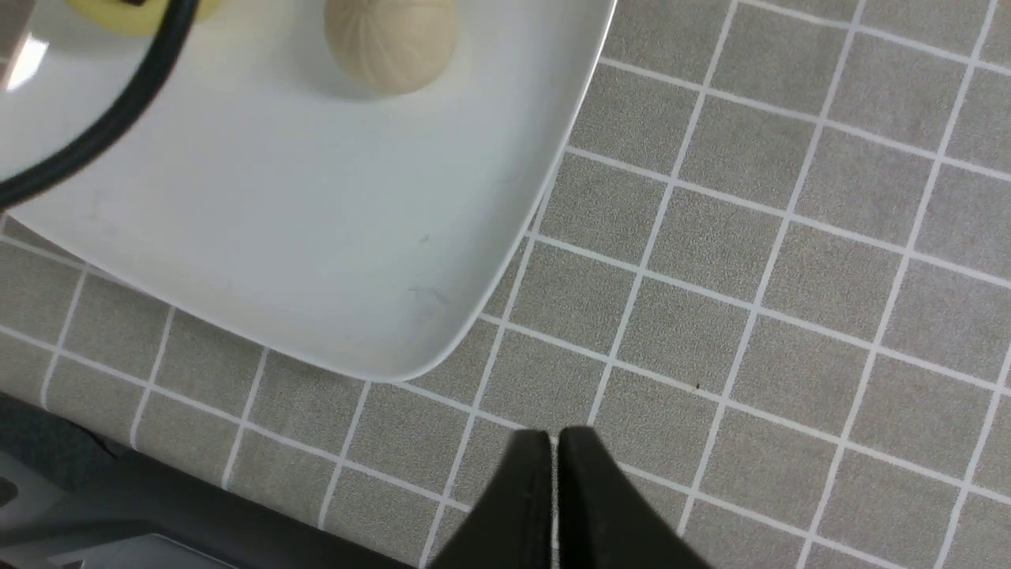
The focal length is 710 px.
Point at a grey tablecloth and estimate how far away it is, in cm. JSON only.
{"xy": [789, 277], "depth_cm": 30.1}
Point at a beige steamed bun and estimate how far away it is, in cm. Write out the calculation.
Location: (391, 35)
Edge pixels: (328, 47), (455, 47)
Size in the image = 455 − 328 = 127 px
True size ≈ 5.0 cm
Depth = focal length × true size / size in the image = 710 × 5.0 / 127 = 28.0 cm
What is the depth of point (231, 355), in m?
0.332
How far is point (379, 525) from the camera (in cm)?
32.3
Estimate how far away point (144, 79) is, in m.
0.325
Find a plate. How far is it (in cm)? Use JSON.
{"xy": [316, 236], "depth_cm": 31.7}
